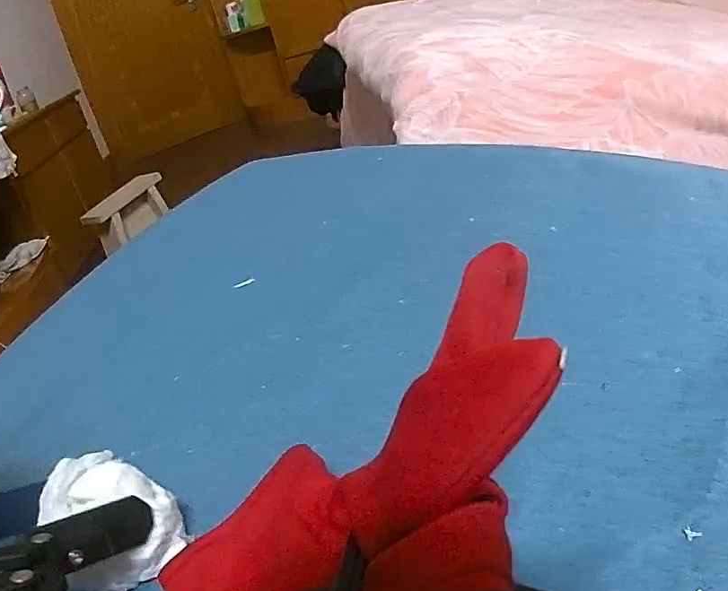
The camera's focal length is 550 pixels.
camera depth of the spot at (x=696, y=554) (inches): 5.3
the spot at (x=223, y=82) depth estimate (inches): 132.3
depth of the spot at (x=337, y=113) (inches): 75.8
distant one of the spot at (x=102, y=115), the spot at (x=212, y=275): spot at (x=102, y=115)
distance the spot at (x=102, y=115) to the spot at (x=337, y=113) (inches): 89.7
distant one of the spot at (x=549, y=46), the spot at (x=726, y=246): spot at (x=549, y=46)
